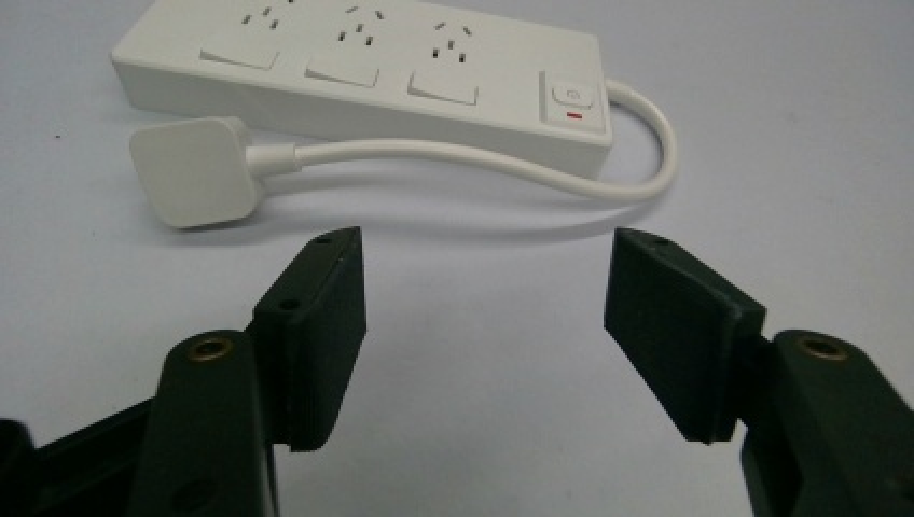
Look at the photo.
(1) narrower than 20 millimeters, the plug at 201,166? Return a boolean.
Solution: False
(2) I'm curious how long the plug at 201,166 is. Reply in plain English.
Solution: The actual length of the plug at 201,166 is close to 52 millimeters.
